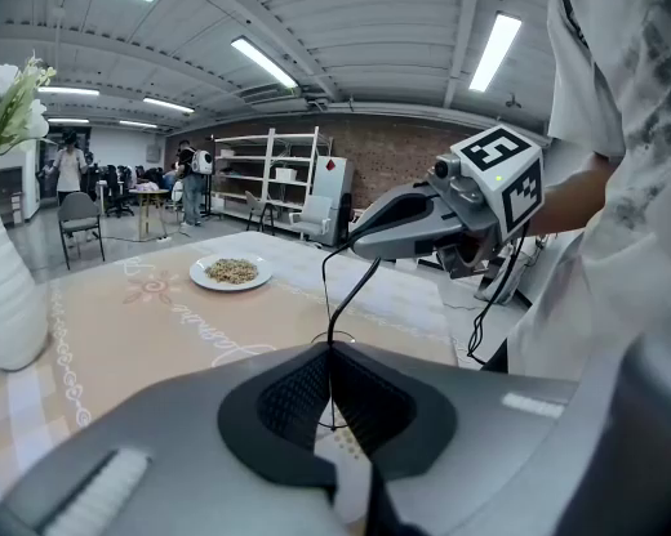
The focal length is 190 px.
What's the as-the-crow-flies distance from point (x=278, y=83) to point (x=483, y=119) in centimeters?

365cm

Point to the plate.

(x=231, y=269)

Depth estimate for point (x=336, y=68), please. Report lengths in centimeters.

211cm

